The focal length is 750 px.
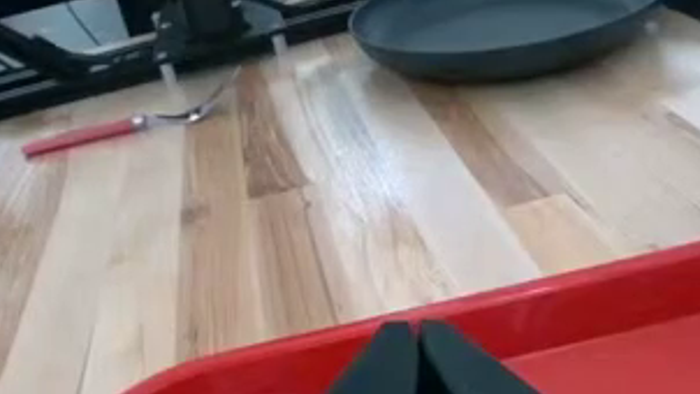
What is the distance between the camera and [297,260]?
400 millimetres

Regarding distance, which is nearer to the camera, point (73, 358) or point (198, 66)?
point (73, 358)

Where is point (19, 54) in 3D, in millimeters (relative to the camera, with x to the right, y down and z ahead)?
(-299, -129, 683)

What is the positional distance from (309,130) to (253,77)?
14.6 cm

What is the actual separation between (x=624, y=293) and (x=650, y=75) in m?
0.256

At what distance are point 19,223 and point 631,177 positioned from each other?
0.390m

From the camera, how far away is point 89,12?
114.6 centimetres

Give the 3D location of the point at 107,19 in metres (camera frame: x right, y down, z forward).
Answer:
(-0.367, -0.267, 1.145)

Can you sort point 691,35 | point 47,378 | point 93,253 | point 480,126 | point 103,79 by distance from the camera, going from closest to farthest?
point 47,378 < point 93,253 < point 480,126 < point 691,35 < point 103,79

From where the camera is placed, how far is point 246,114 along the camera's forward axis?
59.3cm

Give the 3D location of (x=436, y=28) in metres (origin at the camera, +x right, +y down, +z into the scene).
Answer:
(0.076, -0.146, 0.667)

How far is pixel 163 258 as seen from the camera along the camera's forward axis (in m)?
0.430

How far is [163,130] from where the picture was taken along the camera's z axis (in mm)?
599

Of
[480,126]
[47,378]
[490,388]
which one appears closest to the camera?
[490,388]

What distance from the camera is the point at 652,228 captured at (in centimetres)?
36.4

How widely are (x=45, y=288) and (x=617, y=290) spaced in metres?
0.310

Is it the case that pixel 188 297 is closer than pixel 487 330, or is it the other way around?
pixel 487 330

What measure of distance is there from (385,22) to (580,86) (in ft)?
0.671

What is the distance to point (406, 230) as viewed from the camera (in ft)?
1.327

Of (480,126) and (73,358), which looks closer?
(73,358)

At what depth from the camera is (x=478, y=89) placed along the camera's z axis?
0.548m

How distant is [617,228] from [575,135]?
105mm

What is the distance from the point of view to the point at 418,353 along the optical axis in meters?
0.091
